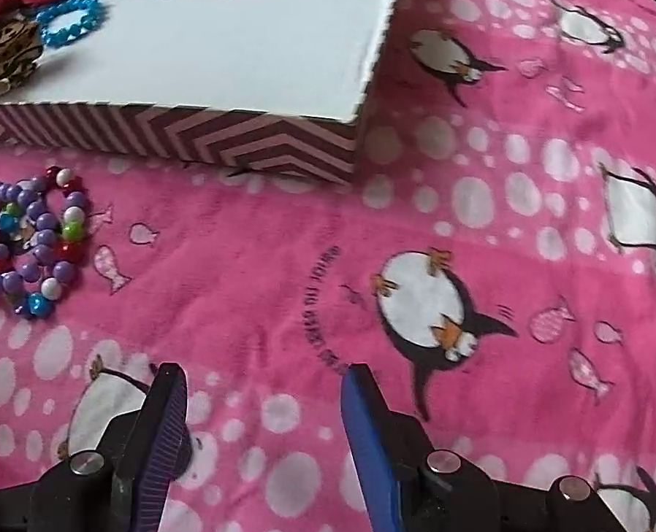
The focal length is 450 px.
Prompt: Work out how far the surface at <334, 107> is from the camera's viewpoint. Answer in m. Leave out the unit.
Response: 0.198

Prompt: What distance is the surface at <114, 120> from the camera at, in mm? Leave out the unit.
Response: 163

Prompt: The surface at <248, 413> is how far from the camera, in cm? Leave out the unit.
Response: 14.6

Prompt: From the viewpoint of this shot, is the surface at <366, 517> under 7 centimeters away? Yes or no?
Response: No.

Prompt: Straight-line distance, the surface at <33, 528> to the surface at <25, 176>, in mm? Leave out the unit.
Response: 203

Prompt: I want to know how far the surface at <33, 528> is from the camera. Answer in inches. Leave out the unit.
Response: 2.0

